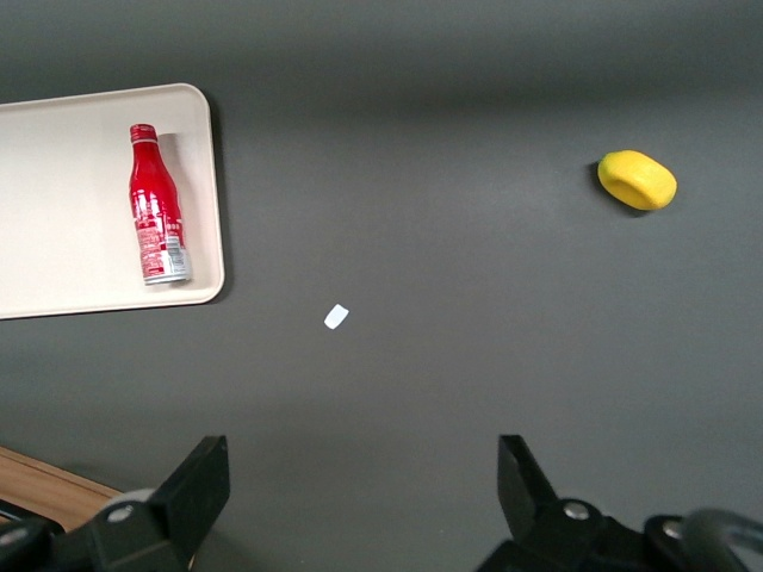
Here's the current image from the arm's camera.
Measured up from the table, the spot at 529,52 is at 0.0 cm.
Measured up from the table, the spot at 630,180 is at 5.0 cm.
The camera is 55.4 cm above the table.
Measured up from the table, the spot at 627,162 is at 4.6 cm.
